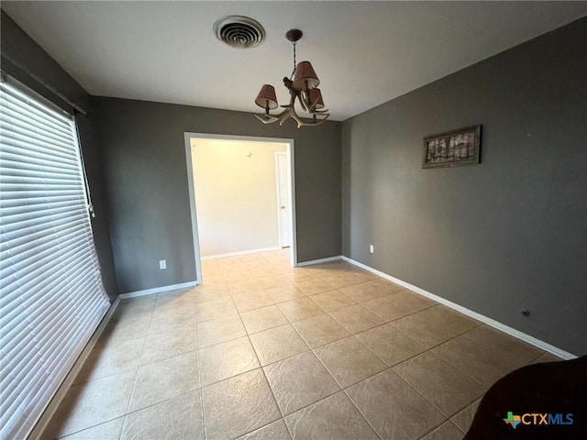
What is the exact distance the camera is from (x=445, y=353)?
6.01 feet

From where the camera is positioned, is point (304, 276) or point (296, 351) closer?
point (296, 351)

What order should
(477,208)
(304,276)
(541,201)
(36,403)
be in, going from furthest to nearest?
1. (304,276)
2. (477,208)
3. (541,201)
4. (36,403)

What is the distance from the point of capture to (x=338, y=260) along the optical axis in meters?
4.13

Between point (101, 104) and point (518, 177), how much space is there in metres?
4.07

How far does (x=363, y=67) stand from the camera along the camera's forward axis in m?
2.12

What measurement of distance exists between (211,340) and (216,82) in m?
2.41

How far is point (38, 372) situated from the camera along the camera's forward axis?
139 cm

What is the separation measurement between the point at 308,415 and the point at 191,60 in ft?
8.70

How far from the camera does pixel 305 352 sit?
6.18ft

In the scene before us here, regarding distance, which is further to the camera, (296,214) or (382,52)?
(296,214)

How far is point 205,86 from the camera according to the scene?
242cm

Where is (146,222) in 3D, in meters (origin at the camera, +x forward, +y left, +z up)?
(2.90, 1.80, -0.03)

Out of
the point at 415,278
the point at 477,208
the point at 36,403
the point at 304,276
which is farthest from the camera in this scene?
the point at 304,276

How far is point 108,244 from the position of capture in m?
2.72

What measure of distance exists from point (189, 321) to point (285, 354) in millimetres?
1099

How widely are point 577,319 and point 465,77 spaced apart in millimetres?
2110

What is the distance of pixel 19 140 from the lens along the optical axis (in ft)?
4.71

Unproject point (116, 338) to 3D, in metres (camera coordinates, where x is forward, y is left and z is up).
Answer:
(2.12, 1.59, -1.06)

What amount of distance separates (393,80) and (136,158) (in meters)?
2.94

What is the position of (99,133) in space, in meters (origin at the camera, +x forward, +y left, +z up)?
(2.62, 2.14, 0.96)

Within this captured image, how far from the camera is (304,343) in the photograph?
199 cm
